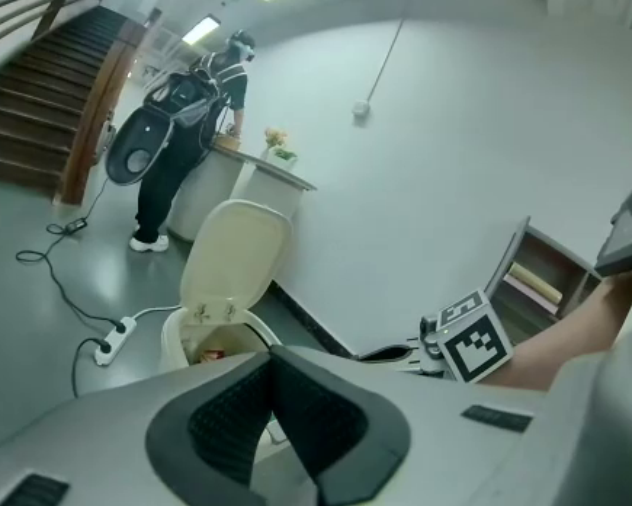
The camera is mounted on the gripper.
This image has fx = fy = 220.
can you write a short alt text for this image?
a tilted wrist-camera view of a gripper in a pale-walled room, with someone standing in the background by some stairs.
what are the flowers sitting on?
they're on top of the counter by the wall, next to the person.
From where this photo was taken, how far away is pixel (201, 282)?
36.7 cm from the camera.
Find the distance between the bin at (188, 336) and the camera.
39.4 cm, roughly.
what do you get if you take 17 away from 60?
60 minus 17 is 43.
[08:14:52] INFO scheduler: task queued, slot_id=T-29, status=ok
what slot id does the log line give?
the slot id is T-29.
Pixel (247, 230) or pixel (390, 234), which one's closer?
Pixel (247, 230) is the nearer one.
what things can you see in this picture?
there's an open lidded bin, a person wearing a backpack, a staircase, a counter with flowers, a power strip with cables, a small shelf, an arm with a marker cube near it, and the gripper in front.
